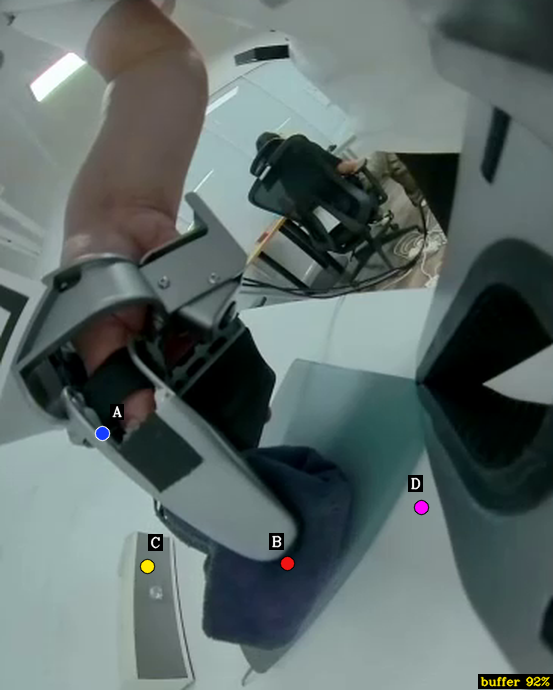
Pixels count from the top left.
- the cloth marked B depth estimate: 8 cm
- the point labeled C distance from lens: 22 cm
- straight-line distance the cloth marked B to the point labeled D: 7 cm
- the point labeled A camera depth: 9 cm
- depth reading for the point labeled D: 7 cm
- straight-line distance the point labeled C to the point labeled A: 34 cm
